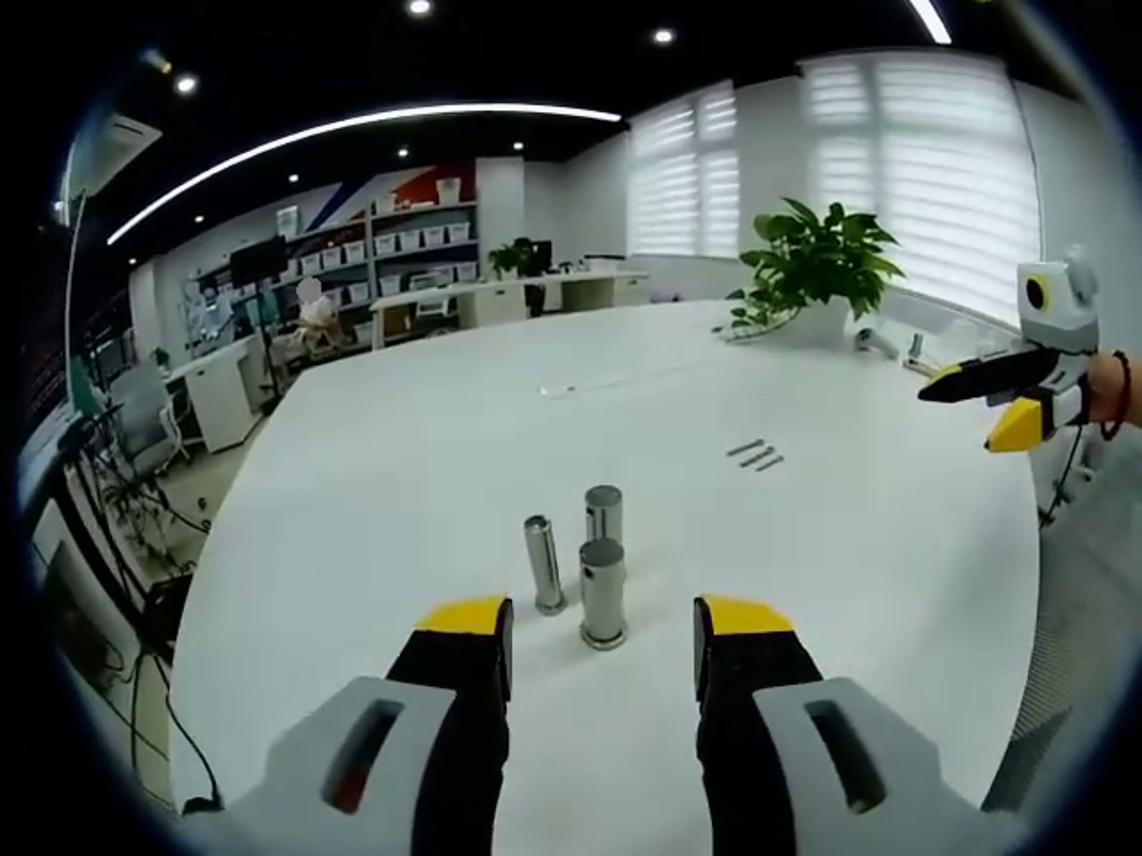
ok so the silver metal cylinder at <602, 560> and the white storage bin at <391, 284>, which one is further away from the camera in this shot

the white storage bin

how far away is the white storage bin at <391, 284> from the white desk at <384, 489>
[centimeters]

approx. 518.2 cm

